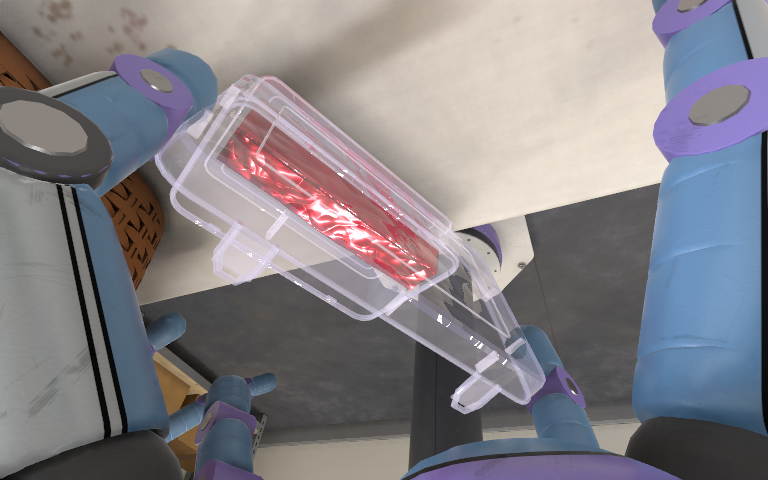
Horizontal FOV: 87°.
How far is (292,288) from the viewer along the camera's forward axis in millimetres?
1550

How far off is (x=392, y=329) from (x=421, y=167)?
1.44 m

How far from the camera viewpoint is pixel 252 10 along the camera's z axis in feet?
0.72

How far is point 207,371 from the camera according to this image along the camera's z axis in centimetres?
205.6

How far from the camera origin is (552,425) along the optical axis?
16.5 centimetres

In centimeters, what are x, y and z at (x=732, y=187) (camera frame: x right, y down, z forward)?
(5.2, -0.8, 6.1)

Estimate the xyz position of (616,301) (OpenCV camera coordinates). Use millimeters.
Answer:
(802, 212, 1409)

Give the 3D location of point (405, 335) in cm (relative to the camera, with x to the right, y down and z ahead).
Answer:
(8.8, 39.1, 167.2)

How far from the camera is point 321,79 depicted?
0.794 feet

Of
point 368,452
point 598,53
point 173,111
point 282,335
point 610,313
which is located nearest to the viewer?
point 173,111

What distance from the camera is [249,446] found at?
0.574ft

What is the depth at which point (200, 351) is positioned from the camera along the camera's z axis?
1933 mm

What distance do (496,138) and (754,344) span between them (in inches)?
8.71

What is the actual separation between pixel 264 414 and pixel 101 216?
2.53 m

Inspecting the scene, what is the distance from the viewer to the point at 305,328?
171.5 cm

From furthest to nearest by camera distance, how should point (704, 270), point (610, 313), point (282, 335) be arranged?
point (282, 335) → point (610, 313) → point (704, 270)

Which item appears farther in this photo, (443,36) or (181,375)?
(181,375)

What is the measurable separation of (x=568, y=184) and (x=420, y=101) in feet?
0.37

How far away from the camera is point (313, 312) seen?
1.64 meters

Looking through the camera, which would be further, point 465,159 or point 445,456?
point 465,159

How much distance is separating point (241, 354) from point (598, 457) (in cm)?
206.5

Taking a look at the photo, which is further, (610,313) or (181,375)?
(181,375)

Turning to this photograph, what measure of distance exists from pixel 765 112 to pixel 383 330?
1.65m
